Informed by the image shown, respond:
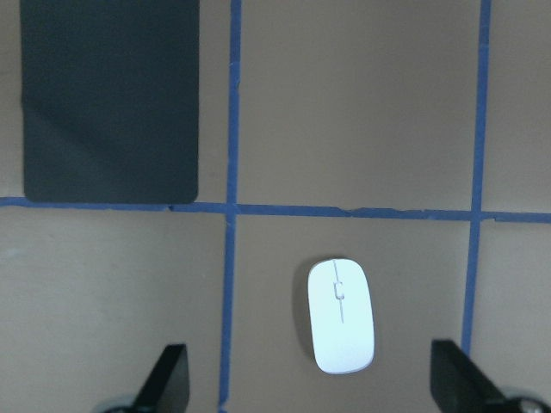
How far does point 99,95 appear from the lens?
1.219ft

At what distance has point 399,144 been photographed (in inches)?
15.14

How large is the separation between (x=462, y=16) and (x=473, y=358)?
0.334 metres

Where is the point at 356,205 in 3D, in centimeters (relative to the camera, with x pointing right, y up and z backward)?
(7.7, 0.1, -38.7)

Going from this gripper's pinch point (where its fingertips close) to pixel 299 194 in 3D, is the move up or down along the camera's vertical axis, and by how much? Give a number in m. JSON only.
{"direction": "up", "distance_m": 0.070}

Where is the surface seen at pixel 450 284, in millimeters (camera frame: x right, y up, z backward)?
(171, -77, -395)

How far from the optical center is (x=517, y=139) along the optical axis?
1.269ft

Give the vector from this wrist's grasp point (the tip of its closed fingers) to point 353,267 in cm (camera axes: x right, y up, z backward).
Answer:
(6.0, 0.1, -21.7)

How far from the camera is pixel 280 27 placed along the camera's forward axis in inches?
14.71

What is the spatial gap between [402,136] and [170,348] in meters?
0.313

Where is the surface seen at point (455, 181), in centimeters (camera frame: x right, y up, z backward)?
(17.3, 2.5, -38.8)

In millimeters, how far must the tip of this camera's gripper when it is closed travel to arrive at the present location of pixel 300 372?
260

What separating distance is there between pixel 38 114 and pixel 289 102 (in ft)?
0.771

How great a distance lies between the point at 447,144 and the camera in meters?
0.386

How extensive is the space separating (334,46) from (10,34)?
301 mm

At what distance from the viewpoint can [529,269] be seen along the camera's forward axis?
0.396m

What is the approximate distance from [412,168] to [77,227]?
1.072ft

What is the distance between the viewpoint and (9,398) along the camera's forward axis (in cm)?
39.3

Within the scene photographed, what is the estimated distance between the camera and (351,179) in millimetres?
385

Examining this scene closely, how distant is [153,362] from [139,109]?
0.245m

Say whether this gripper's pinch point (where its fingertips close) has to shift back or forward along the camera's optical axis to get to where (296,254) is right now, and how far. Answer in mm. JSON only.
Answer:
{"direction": "forward", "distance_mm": 229}

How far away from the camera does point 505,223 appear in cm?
39.2
